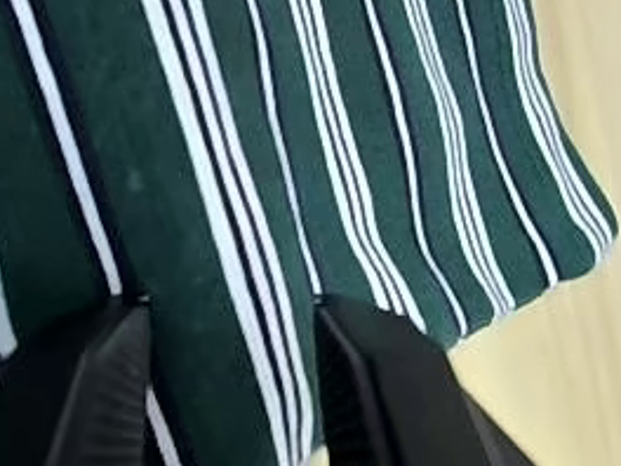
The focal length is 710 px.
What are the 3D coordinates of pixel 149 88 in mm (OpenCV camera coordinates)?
(-24, -22, 106)

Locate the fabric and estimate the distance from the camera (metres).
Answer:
(231, 318), 0.109 metres

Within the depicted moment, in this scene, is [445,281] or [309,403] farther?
[445,281]

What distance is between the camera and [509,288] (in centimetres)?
17.2

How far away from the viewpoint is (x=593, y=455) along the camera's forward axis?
0.645 feet

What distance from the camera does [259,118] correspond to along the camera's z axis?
4.84 inches

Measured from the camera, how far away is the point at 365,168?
0.144 metres

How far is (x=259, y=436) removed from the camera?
111mm

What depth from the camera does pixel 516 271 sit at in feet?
0.574

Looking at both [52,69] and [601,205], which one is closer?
[52,69]

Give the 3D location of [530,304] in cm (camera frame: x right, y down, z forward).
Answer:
(5.2, 1.7, 17.7)

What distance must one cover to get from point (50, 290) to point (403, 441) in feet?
0.166

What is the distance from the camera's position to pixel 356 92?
14.6 centimetres

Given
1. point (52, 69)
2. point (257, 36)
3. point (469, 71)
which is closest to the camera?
point (52, 69)

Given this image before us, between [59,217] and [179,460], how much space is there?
0.040m

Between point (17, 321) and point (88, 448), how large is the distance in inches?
1.09

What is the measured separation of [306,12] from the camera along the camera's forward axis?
5.44 inches
